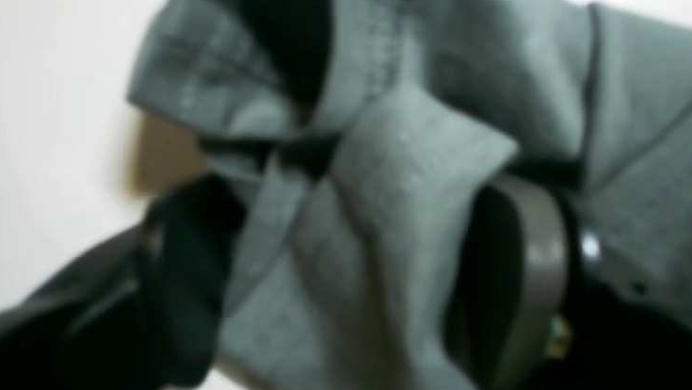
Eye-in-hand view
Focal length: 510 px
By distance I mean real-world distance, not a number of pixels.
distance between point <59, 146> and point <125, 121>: 1.6 cm
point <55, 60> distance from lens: 11.6 cm
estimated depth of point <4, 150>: 11.7 cm
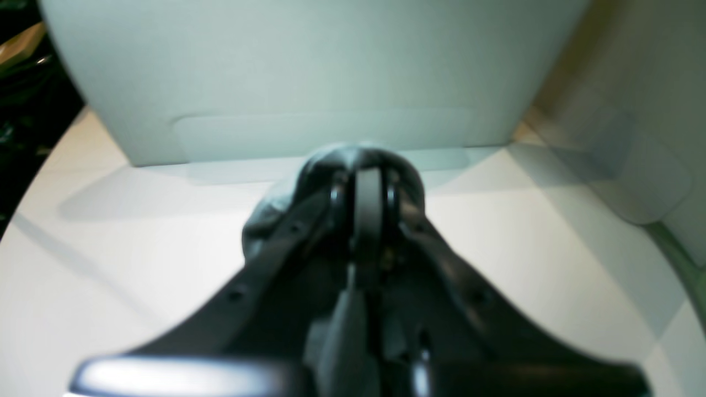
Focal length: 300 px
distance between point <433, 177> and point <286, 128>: 28.6 cm
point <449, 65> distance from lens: 47.0 cm
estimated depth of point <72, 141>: 62.9 cm
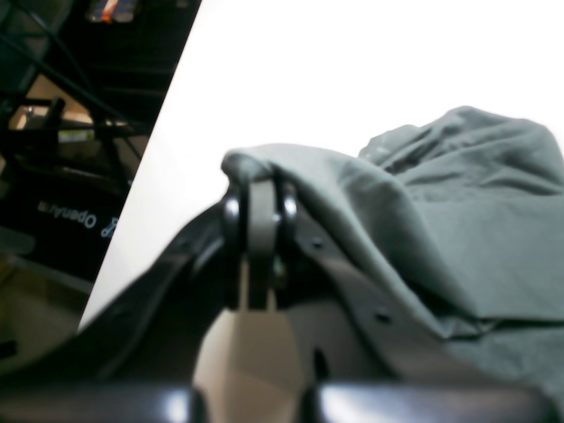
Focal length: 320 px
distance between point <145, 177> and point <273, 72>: 22.6 cm
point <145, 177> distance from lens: 42.5 cm
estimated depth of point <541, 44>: 37.7 cm
